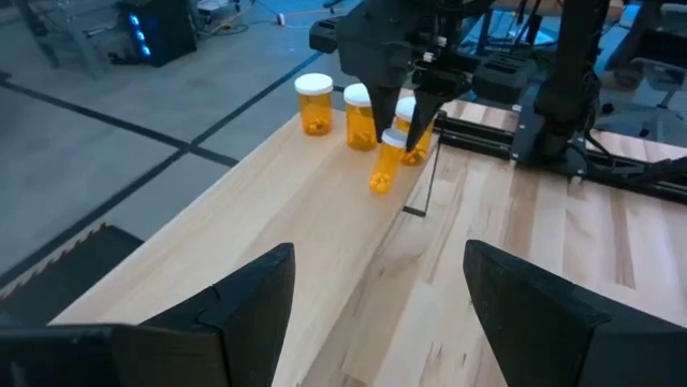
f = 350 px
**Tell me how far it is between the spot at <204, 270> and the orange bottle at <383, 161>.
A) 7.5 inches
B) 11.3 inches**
A

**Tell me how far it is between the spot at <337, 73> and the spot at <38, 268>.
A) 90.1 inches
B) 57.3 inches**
A

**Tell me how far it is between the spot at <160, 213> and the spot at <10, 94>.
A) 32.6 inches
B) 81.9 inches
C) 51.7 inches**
B

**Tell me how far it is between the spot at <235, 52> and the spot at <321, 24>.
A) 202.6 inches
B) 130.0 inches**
B

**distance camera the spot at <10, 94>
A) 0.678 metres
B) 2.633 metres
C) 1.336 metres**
B

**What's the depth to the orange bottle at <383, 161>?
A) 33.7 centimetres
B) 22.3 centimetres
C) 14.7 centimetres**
A

